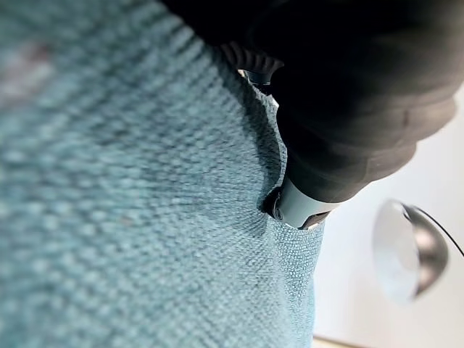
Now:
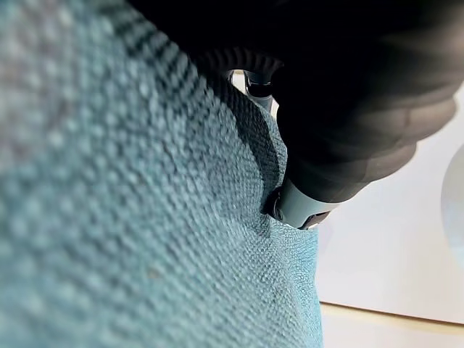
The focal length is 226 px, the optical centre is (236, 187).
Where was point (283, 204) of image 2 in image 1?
on the gripper
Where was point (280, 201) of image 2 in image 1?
on the gripper
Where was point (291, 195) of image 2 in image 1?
on the gripper
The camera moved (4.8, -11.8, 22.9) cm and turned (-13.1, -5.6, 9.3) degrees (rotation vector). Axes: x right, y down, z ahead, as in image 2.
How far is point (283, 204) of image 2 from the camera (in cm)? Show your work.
Same point in image 1: it moves with the camera, so can't triangulate
Estimated depth ≈ 9.4 cm
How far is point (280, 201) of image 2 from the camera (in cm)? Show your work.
Same point in image 1: it moves with the camera, so can't triangulate
Estimated depth ≈ 9.6 cm
